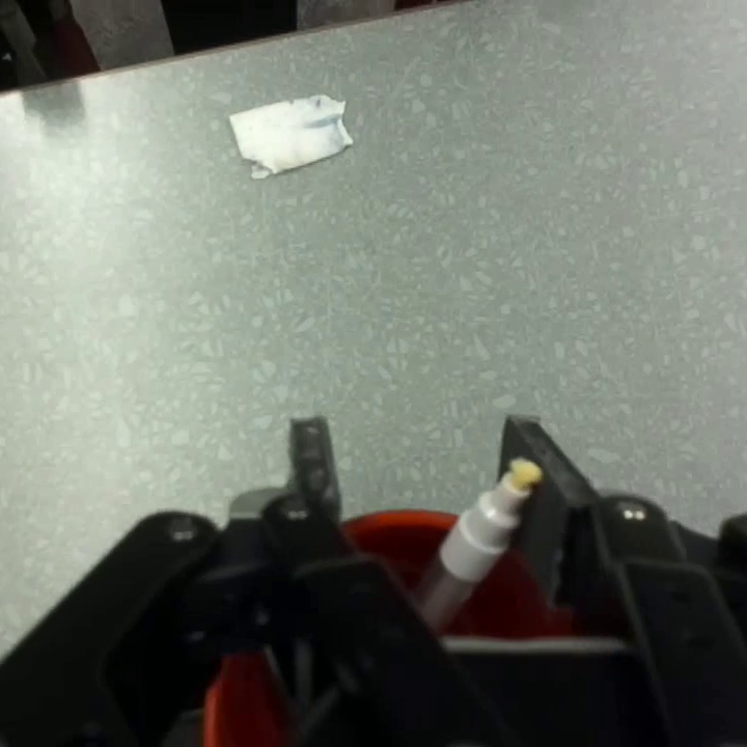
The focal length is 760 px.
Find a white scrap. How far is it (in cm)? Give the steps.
Pixel: (291, 136)
Edge pixels: (238, 149), (342, 118)
Size in pixels = √((342 - 238)² + (149 - 118)²) = 109 px
Real size ≈ 3.9 cm
Distance = focal length · real size / size in pixels = 760 · 3.9 / 109 = 27.2 cm
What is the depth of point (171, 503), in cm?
25.3
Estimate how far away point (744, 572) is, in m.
0.116
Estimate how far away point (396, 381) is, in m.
0.257
